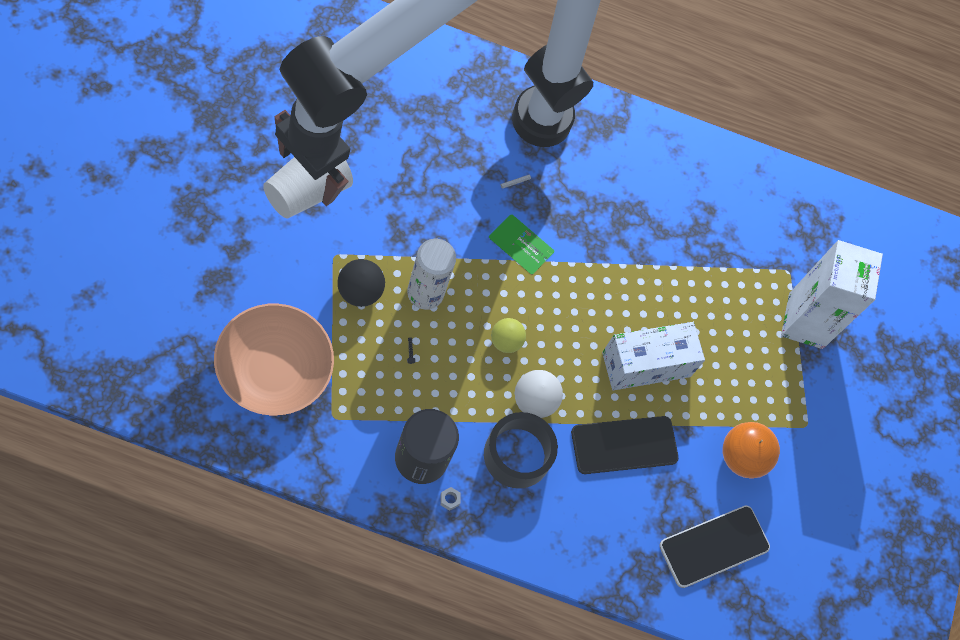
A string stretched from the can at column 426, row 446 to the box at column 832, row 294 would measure 59 cm.
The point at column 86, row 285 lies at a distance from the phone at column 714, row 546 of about 94 cm.
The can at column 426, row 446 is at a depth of 186 cm.
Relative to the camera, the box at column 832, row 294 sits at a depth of 196 cm.
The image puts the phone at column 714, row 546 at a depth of 198 cm.
